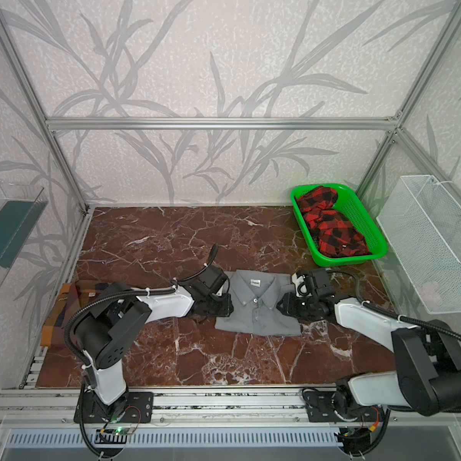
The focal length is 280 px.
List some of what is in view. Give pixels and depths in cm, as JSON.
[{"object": "red black plaid shirt", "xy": [334, 235], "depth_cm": 106.7}, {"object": "aluminium cage frame", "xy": [53, 125], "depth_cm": 96.2}, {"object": "green plastic basket", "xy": [347, 204], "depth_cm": 118.2}]
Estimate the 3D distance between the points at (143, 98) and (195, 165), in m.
0.313
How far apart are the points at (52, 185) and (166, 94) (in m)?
0.541
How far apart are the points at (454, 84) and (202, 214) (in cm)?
89.7
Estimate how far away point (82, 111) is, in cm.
95.9
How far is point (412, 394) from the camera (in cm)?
45.5
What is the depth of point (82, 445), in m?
0.705
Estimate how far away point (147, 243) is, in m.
1.128
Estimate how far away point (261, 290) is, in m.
0.952
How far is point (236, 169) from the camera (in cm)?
115.3
